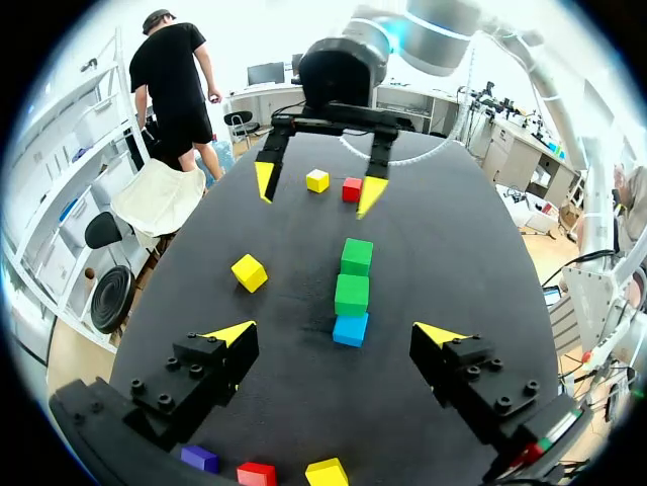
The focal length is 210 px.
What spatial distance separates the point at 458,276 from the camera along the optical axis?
0.267 m

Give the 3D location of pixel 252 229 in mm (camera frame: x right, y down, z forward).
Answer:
(-133, -30, 331)

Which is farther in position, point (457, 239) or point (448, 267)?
point (457, 239)

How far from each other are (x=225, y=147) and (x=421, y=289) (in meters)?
2.043

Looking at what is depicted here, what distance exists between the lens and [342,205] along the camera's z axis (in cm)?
36.6

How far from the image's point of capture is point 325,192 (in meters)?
0.389

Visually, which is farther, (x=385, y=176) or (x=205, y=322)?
(x=205, y=322)

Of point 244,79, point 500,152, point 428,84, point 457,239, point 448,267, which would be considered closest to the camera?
point 448,267

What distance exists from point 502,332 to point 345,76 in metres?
0.352

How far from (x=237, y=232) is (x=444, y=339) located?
0.331 meters

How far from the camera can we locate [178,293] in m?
0.251

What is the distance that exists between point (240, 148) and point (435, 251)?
2784 mm

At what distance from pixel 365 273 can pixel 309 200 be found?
0.657 ft

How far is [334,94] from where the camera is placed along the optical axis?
17.1 cm

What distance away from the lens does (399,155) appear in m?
0.500

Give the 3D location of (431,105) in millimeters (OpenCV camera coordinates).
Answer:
(1233, -1787, 2042)

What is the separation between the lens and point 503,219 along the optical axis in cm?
35.0

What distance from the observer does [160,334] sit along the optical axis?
206 mm

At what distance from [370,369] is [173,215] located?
1.258 m

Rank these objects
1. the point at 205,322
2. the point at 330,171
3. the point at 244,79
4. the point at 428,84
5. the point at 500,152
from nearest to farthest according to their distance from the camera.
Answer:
the point at 205,322, the point at 330,171, the point at 500,152, the point at 428,84, the point at 244,79

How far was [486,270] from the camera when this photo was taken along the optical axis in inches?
10.66

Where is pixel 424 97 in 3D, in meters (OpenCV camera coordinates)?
(1.197, -1.976, 2.111)

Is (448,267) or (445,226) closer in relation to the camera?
(448,267)
